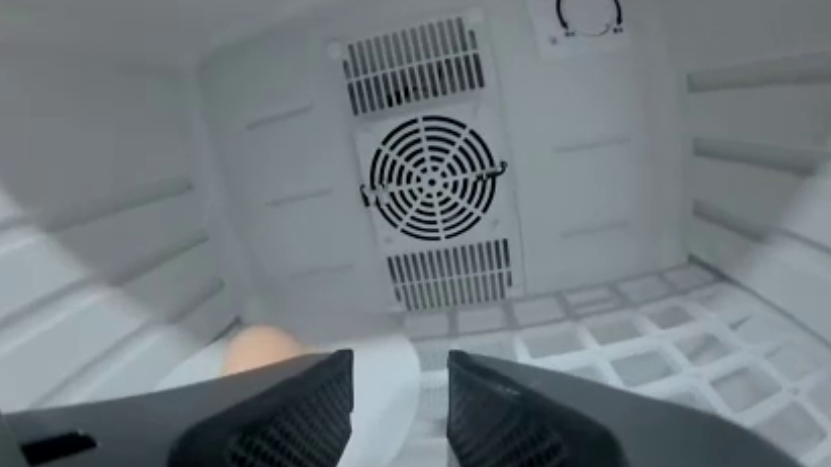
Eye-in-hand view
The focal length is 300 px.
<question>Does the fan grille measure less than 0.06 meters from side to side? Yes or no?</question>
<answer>no</answer>
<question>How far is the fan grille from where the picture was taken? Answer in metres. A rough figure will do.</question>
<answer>about 0.19 meters</answer>
